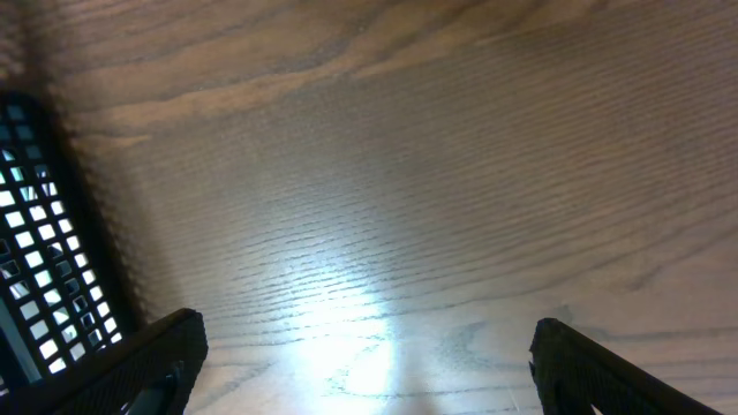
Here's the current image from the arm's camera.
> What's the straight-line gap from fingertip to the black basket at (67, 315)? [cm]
22.1
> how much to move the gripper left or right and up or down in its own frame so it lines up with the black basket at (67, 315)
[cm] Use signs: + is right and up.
[-17.9, -8.1]
